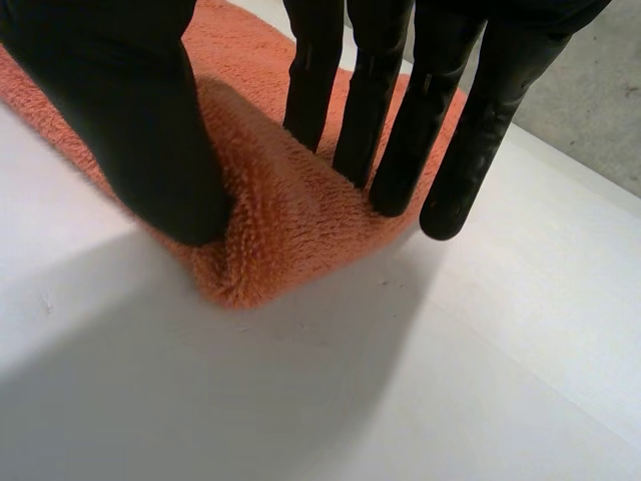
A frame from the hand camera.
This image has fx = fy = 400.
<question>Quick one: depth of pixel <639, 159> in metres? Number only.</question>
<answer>0.549</answer>
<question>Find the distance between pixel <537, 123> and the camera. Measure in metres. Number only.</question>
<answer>0.590</answer>
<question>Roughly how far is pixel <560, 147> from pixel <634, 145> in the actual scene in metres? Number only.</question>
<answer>0.089</answer>
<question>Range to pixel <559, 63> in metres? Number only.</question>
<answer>0.549</answer>
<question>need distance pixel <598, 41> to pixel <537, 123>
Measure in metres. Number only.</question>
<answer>0.121</answer>
